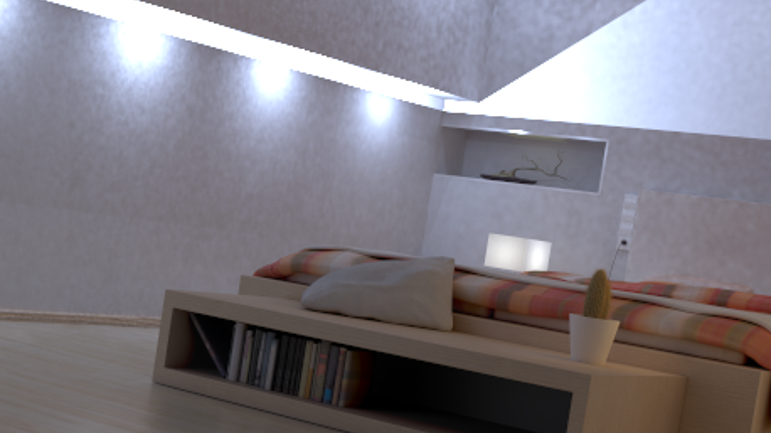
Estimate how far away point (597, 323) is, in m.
4.252
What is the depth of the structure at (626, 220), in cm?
771.8
